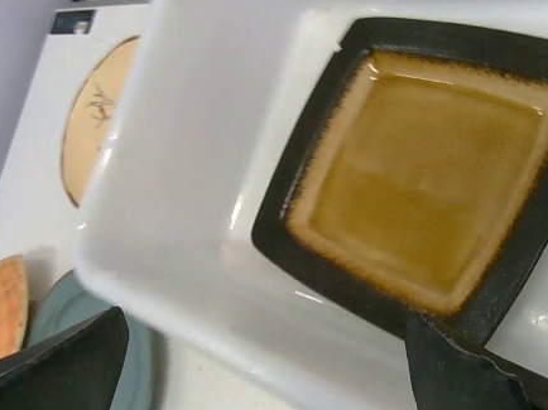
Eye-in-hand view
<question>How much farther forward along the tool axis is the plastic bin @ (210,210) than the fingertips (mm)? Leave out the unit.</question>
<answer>219</answer>
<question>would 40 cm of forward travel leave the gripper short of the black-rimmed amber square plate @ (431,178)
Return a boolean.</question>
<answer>False</answer>
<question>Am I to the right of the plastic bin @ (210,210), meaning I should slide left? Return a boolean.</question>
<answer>True</answer>
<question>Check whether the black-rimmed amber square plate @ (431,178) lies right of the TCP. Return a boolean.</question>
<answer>True</answer>
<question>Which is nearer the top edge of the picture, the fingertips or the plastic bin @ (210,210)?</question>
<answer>The plastic bin @ (210,210)</answer>
